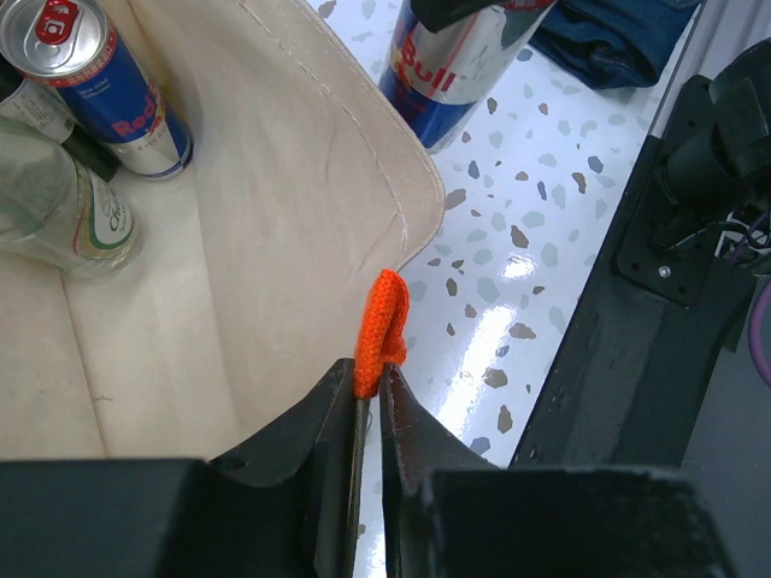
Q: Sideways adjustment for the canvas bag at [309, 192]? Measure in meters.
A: left: 0.032 m
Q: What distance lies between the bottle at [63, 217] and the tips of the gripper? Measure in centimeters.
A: around 21.2 cm
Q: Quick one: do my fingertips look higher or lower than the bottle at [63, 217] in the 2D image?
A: lower
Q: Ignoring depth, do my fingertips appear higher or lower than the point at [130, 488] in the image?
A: higher
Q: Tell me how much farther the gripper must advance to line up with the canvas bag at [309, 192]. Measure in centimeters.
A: around 10.9 cm
